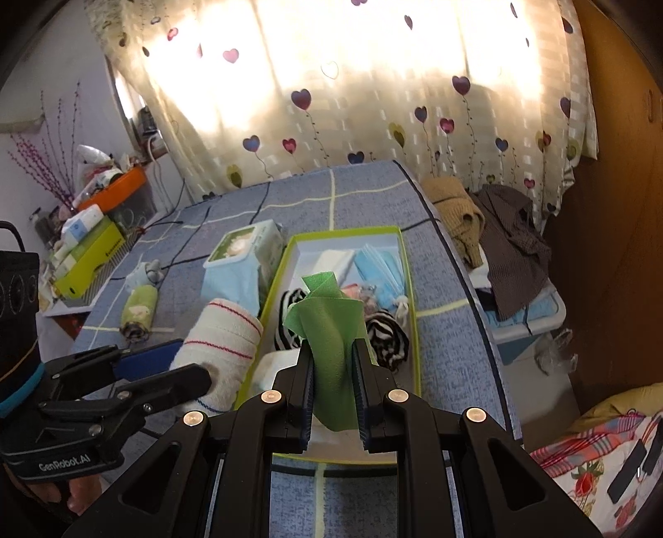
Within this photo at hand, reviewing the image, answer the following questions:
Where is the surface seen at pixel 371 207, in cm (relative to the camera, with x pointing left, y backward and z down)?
(-7.2, -43.5, -13.0)

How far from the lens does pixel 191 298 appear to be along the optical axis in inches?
14.25

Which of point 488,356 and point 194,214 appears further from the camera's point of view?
point 194,214

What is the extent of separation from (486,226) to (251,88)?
29.87 inches

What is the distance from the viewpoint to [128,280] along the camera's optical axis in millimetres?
380

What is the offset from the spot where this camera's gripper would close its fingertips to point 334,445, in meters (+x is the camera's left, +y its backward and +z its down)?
(-0.002, -0.054, 0.102)

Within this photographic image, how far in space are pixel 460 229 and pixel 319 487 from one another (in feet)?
1.693

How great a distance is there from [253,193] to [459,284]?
0.539 metres

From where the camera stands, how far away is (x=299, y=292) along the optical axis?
0.258 metres

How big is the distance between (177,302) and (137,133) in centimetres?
76.1

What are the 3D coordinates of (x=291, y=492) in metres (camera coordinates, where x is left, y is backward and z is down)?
(0.032, -0.156, 0.175)

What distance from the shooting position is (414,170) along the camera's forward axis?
65.6cm

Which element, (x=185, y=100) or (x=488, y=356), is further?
(x=185, y=100)

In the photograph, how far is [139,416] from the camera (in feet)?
0.271

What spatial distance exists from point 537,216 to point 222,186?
41.91 inches

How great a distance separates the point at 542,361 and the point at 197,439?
114.5 centimetres

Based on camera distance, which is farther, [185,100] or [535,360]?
[535,360]

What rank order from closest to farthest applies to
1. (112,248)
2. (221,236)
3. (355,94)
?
(221,236) → (355,94) → (112,248)

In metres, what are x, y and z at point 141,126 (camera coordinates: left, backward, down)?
(0.677, -0.591, -0.555)

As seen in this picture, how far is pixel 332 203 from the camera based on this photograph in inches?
18.46

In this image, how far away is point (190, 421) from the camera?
0.062 metres

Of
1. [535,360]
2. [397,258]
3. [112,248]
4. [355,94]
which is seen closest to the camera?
[397,258]

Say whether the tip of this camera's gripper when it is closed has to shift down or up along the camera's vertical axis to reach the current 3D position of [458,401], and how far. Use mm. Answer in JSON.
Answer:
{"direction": "down", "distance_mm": 69}

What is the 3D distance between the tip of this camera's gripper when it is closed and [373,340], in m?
0.095

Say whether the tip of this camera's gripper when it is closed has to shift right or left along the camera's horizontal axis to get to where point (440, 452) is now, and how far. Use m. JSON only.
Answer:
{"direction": "right", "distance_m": 0.028}

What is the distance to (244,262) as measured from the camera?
0.921 feet

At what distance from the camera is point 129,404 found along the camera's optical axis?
78mm
